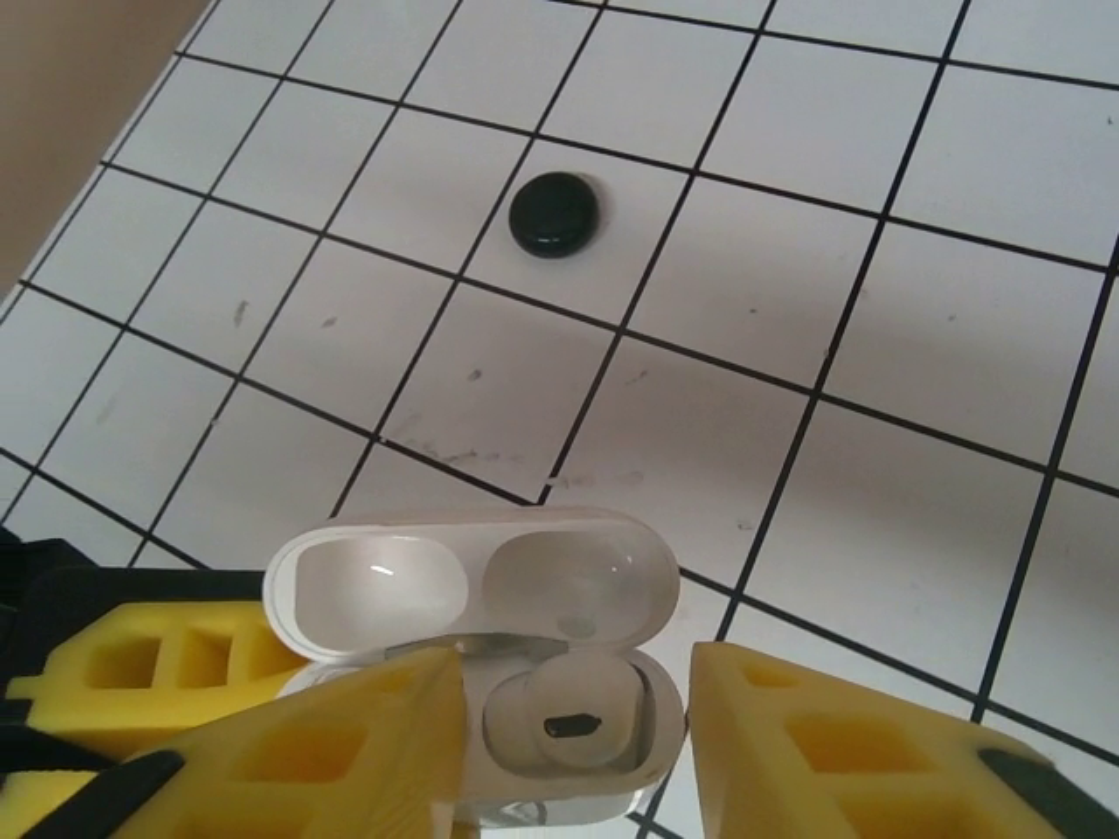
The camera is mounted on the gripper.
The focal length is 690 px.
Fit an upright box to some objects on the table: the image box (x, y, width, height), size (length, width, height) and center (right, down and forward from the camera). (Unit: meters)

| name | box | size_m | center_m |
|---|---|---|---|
| dark green round magnet | [509, 171, 91, 88] | [0.047, 0.045, 0.017] | [-0.002, -0.107, 0.375] |

